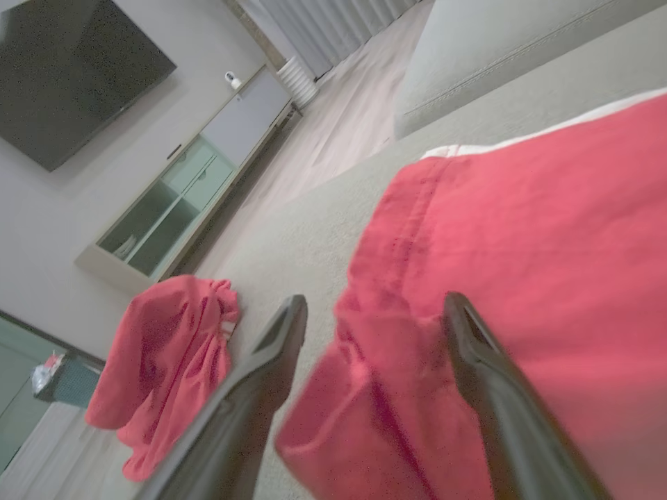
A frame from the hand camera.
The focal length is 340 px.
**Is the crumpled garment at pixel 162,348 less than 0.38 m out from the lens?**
Yes.

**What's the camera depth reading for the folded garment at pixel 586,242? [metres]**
0.09

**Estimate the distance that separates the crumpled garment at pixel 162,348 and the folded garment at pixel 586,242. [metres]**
0.29

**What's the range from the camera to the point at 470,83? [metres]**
0.47

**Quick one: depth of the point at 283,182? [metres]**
2.14

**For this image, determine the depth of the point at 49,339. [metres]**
1.86

